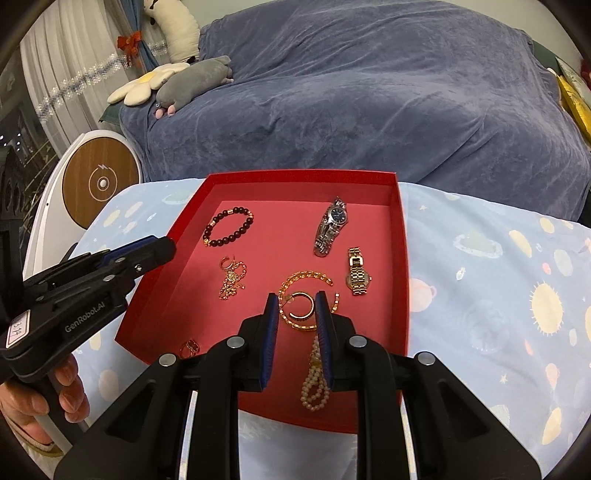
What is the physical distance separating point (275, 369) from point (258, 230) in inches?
6.33

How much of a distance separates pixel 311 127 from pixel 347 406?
70.5 centimetres

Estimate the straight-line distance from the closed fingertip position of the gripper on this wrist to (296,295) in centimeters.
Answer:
8.3

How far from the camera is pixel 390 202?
250 millimetres

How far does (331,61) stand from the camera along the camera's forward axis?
2.465 feet

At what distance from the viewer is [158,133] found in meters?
0.838

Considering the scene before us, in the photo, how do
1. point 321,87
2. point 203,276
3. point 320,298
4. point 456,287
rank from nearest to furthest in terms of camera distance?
point 320,298 → point 456,287 → point 203,276 → point 321,87

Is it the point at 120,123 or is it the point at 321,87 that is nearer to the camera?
the point at 321,87

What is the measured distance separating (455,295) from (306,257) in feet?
0.515

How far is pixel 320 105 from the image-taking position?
0.606m

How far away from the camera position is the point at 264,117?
0.681 m

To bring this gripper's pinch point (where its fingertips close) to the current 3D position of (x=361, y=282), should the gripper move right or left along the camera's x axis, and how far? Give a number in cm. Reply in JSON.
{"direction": "right", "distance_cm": 5.8}

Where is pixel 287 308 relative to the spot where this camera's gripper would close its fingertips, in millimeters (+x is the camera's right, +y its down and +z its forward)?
(-8, 27, 75)

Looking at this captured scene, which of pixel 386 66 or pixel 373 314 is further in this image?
pixel 386 66

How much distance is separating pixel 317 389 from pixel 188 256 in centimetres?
21.0

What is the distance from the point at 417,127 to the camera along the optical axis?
536 mm

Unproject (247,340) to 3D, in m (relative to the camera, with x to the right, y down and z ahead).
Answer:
(-0.019, 0.039, 0.081)

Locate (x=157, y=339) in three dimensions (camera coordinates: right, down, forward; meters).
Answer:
(-0.151, 0.109, 0.198)

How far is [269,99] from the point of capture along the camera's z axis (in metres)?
0.672

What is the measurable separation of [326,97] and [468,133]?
45.4 centimetres

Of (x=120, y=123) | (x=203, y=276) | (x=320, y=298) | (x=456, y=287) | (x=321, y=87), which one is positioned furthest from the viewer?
(x=120, y=123)

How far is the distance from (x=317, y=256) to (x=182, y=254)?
160mm

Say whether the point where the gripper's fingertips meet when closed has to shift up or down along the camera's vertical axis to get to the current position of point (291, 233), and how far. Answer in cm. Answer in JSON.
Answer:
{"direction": "up", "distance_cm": 4.4}

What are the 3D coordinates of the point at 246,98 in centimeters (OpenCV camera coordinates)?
(-17.8, -51.3, 69.8)

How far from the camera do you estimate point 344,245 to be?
23.7 centimetres

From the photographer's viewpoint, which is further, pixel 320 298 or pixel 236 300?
pixel 236 300

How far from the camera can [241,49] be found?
93.6cm
